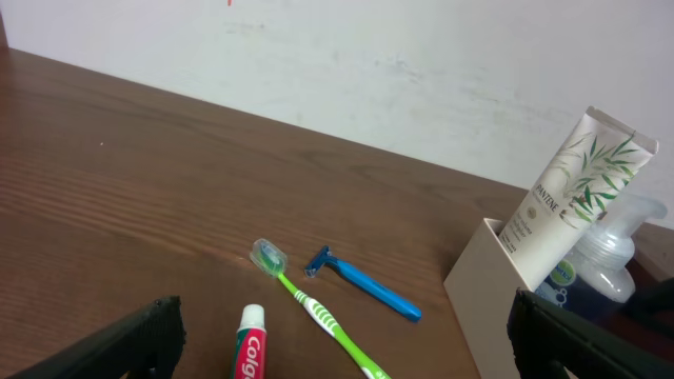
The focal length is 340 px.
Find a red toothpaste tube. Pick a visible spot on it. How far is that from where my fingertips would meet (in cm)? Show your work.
Where the fingertips would meet: at (336, 311), depth ~ 9.5 cm
Red toothpaste tube: at (251, 333), depth ~ 23.9 cm
Ahead = object depth - fingertip depth = 23.9 - 9.5 = 14.4 cm
Right of the fingertips ~ -6.2 cm
Down from the fingertips ~ 6.6 cm
Total distance = sqrt(ahead**2 + right**2 + down**2) = sqrt(14.4**2 + (-6.2)**2 + 6.6**2) = 17.0 cm
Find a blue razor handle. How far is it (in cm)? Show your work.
Location: (352, 274)
Edges: (332, 261), (419, 317)
Span in the image = sqrt((419 - 332)**2 + (317 - 261)**2) = 103 px
Physical span ~ 9.6 cm
Distance from the camera = focal length * physical span / span in the image = 340 * 9.6 / 103 = 31.7 cm
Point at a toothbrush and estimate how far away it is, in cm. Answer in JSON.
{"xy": [268, 257], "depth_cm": 31.5}
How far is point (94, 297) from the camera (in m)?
0.253
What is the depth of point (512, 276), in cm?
27.3
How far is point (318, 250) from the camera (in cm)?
36.2
